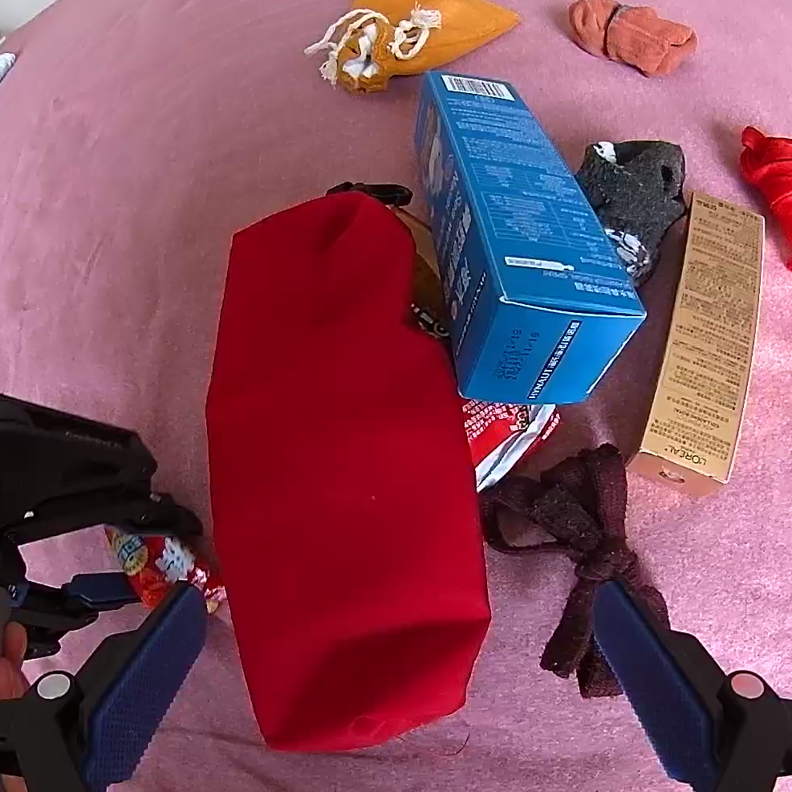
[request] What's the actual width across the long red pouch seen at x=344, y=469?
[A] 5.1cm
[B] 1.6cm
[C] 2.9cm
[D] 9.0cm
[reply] D
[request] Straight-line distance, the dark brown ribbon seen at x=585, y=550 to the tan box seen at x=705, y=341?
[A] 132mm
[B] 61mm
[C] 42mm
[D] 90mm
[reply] D
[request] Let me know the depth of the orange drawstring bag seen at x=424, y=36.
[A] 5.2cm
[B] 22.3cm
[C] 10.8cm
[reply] B
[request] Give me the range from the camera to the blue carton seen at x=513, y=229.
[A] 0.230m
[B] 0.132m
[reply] B
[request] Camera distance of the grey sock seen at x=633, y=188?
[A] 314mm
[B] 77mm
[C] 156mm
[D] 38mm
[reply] C
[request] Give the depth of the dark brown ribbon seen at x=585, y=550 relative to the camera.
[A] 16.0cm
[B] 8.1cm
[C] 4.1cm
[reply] A
